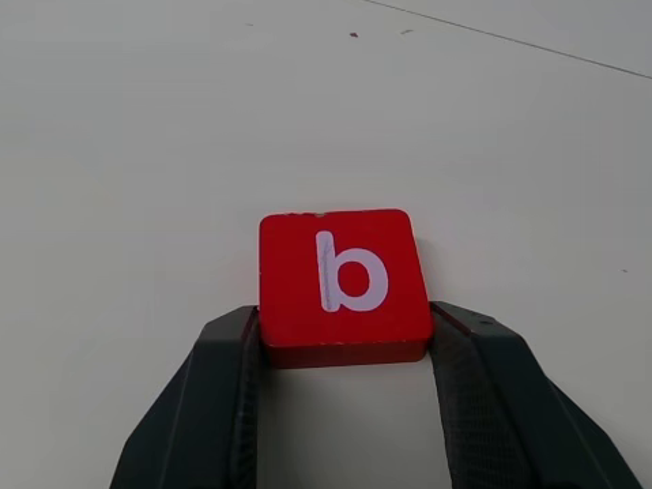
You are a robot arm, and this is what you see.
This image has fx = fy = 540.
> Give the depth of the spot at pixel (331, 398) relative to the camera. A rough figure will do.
10 centimeters.
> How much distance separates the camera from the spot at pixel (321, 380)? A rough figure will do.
11 centimeters.
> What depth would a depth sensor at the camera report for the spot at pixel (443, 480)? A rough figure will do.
9 centimeters.
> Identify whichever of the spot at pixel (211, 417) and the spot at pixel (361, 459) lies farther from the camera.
The spot at pixel (361, 459).
